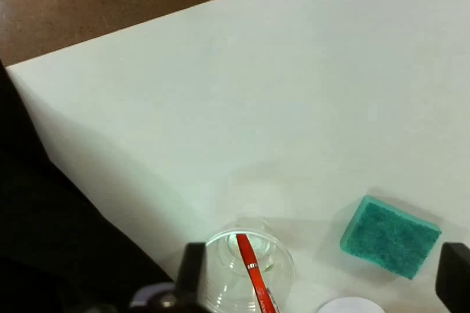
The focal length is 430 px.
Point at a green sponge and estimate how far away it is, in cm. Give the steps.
Location: (389, 237)
Edge pixels: (351, 221), (426, 255)
Size in the image = sqrt((426 - 351)^2 + (255 - 221)^2) = 82 px
Real size ≈ 8.2 cm
Depth = focal length * real size / size in the image = 430 * 8.2 / 82 = 43.0 cm
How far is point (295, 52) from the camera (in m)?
0.384
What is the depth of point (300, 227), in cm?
44.7
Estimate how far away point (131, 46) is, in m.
0.393
